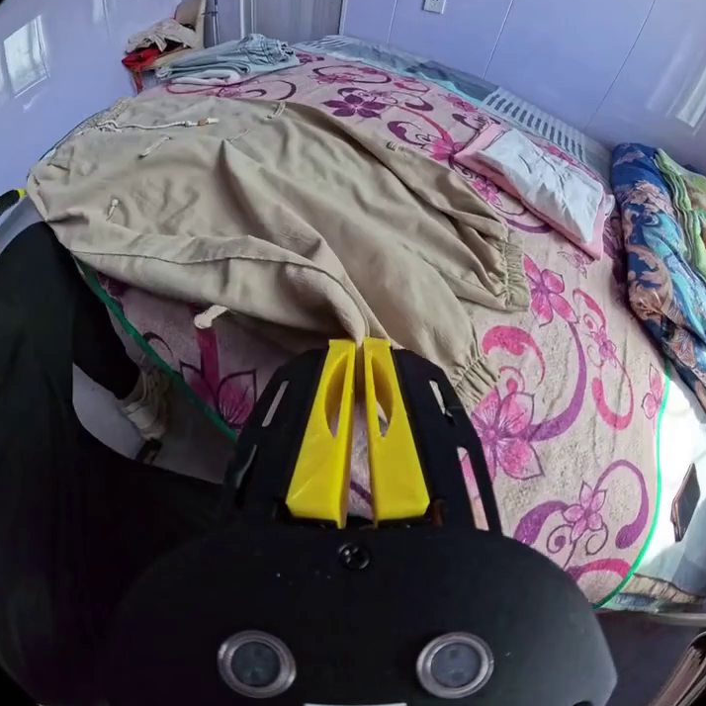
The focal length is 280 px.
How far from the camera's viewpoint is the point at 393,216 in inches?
13.48

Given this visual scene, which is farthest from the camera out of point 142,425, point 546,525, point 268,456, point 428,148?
point 142,425

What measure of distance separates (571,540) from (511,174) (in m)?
0.55

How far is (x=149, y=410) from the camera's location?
64.7 cm

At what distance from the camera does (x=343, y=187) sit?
1.202ft

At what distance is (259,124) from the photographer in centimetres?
42.5

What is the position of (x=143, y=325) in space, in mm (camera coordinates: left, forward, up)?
(261, 292, 32)

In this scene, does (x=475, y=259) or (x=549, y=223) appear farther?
(x=549, y=223)

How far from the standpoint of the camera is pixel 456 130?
50.5 centimetres

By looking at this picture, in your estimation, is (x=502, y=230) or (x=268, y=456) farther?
(x=502, y=230)

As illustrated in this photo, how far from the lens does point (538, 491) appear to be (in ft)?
0.75

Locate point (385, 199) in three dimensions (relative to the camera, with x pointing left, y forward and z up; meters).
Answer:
(-0.044, 0.358, 0.217)

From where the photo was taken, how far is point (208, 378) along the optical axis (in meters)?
0.28

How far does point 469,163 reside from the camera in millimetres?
416

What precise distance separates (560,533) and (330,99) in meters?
0.90

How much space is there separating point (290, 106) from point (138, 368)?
0.73 m

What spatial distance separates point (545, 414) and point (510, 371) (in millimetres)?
67

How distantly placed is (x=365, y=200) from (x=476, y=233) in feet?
0.52

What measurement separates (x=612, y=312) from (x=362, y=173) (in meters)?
0.48

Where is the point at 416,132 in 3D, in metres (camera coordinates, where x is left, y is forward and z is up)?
(-0.133, 0.476, 0.471)

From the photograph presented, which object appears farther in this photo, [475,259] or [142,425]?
[142,425]

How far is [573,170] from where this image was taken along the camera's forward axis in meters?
0.48

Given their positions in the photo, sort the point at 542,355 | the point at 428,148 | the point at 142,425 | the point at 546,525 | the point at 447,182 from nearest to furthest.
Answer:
1. the point at 546,525
2. the point at 542,355
3. the point at 447,182
4. the point at 428,148
5. the point at 142,425
